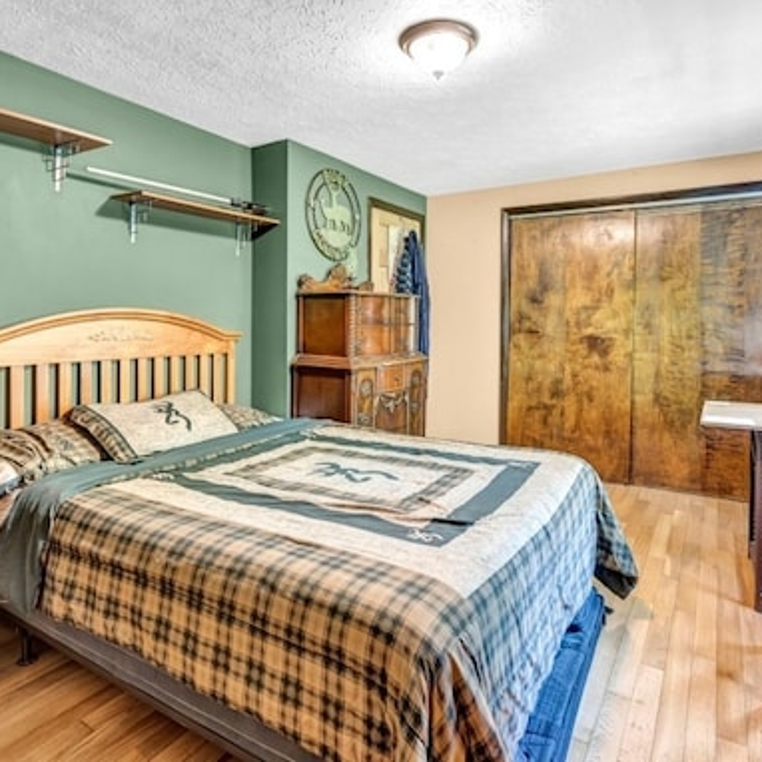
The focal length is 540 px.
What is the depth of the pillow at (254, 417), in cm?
294.1
